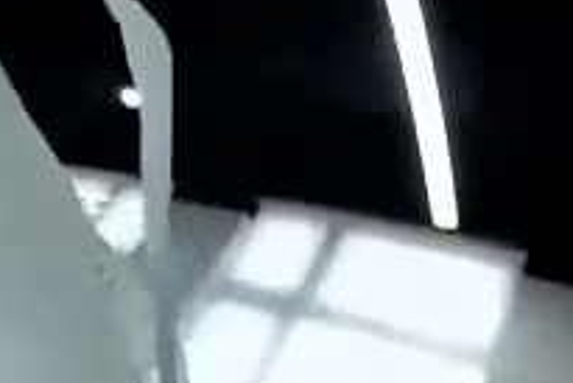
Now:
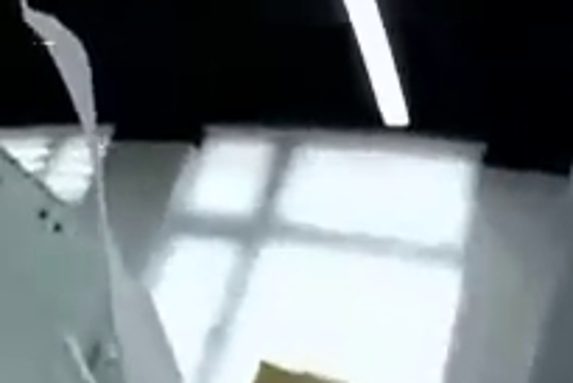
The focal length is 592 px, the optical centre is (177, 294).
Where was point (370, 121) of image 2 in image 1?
[417, 217]
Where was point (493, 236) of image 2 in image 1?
[522, 344]
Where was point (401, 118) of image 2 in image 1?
[449, 216]
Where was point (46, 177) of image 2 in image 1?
[99, 224]
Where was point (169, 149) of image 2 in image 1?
[223, 216]
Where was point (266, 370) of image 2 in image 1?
out of view
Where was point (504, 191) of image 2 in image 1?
[537, 302]
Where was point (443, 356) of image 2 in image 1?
out of view
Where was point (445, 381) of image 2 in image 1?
out of view
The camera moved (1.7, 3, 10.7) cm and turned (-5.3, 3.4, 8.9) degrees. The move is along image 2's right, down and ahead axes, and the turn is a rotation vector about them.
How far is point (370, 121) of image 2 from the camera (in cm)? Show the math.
In image 1: (417, 217)
Lens distortion: too large to triangulate
Estimated depth ≈ 310.5 cm
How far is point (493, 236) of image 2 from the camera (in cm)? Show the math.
In image 1: (522, 344)
Lens distortion: too large to triangulate
Estimated depth ≈ 252.0 cm
